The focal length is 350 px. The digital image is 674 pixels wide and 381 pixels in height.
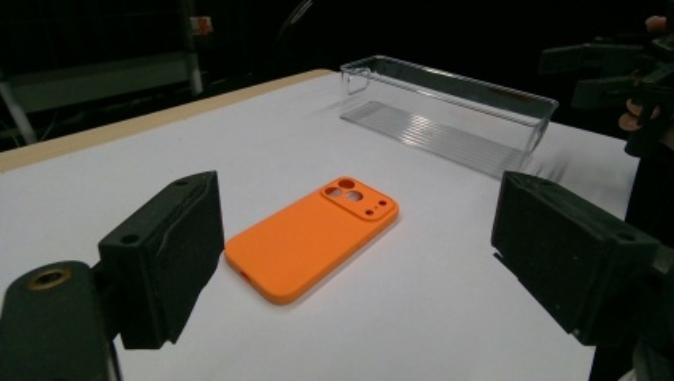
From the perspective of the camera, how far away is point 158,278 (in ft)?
0.223

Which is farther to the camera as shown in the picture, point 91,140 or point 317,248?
point 91,140

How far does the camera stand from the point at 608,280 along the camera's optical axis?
69 millimetres

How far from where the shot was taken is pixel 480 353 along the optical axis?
0.220m

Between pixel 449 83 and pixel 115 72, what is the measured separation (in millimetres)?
1580

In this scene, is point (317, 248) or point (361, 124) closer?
point (317, 248)

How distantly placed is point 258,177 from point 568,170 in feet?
1.226

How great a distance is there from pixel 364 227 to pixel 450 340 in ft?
0.357

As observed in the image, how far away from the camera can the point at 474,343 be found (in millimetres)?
225

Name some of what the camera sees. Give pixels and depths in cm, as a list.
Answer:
- tray [444, 113]: 40.0 cm
- case [313, 237]: 28.1 cm

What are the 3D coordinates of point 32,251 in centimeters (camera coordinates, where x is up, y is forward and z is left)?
(-4.7, 26.6, 23.7)

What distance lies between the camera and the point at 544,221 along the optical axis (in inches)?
3.34

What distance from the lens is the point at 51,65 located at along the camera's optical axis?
1.436m

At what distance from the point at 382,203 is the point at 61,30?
1777 millimetres

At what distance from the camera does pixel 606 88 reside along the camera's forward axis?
0.936 ft

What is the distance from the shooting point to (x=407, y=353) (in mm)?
217

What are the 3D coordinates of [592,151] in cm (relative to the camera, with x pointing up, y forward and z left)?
(5.4, 47.1, -35.1)

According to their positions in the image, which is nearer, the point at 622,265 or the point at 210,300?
the point at 622,265
